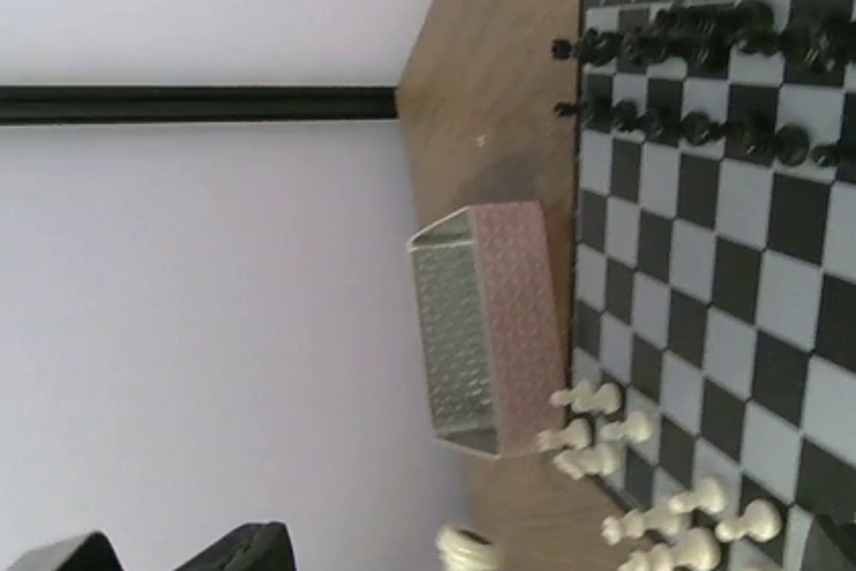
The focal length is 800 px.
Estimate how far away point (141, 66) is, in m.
0.77
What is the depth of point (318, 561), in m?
0.76
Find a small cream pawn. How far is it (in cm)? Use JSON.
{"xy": [757, 523], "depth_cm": 32.2}
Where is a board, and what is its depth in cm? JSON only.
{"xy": [779, 309], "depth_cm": 30.8}
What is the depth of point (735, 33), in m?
0.27
